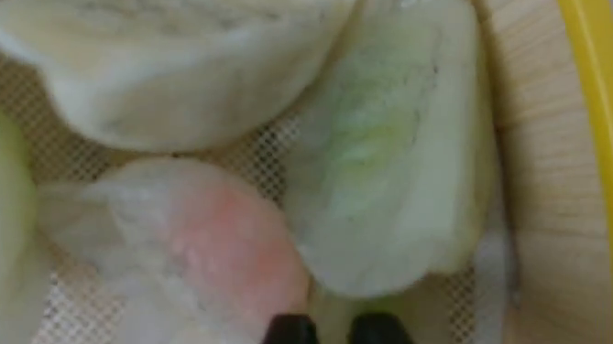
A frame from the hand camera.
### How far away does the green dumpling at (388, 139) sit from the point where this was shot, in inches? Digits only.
4.7

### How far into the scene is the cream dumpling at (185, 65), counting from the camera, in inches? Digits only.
4.3

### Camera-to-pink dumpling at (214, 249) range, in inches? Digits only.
4.8

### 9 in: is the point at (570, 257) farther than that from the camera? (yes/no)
No

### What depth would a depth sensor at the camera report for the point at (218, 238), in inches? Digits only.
4.8

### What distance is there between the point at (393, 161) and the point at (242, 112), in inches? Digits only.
0.9

